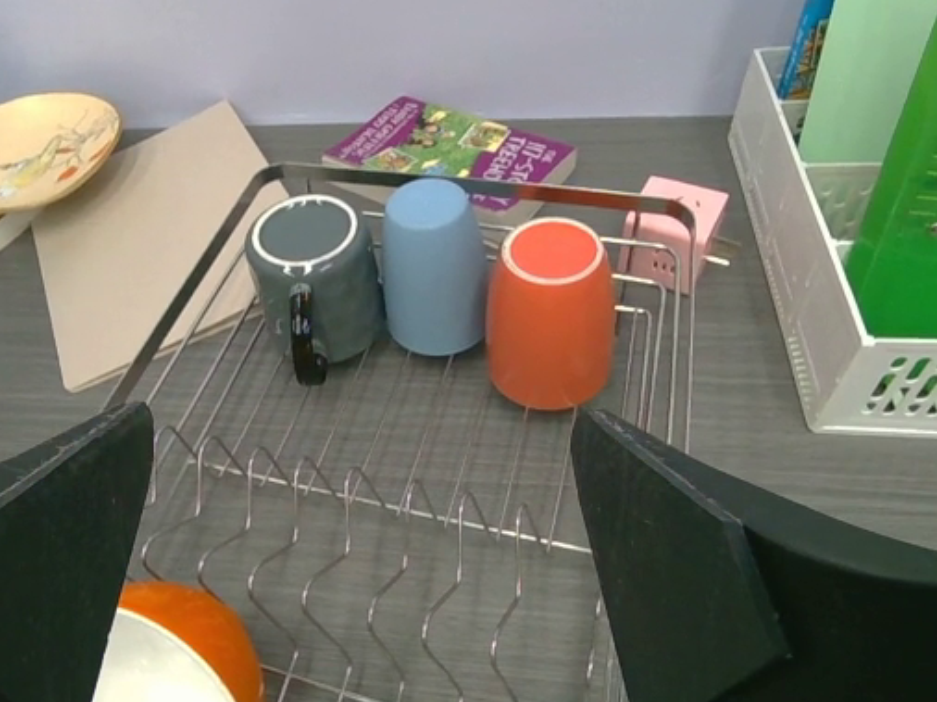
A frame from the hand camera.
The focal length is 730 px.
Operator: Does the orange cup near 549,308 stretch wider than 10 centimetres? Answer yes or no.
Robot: No
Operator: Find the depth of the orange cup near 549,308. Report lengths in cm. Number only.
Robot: 41.1
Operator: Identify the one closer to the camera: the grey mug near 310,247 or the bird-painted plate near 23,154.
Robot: grey mug
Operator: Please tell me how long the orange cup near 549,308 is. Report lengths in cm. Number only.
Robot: 12.4
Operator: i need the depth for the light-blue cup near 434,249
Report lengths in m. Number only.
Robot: 0.451
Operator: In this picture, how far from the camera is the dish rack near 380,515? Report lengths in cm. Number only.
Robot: 46.3
